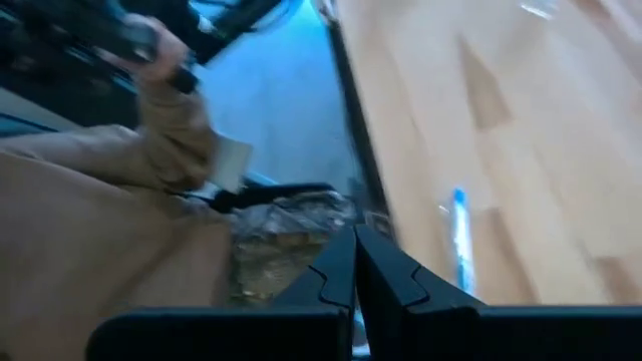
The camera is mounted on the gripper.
1. For the spot at (432, 326) and the spot at (201, 31), whose distance to the camera is larger?
spot at (201, 31)
2. In this photo, does the spot at (208, 42) lie less than 130 centimetres from the point the shot was taken from?
Yes.
3. Does the spot at (355, 25) appear closer to the camera than the spot at (408, 268) in this picture?
No.
4. Tell me the distance between the camera and the spot at (546, 189). Give it in centimetres. Just the number.
25.6
5. How far back from the lens is the spot at (374, 114), in centimetres? Just the number.
37.0
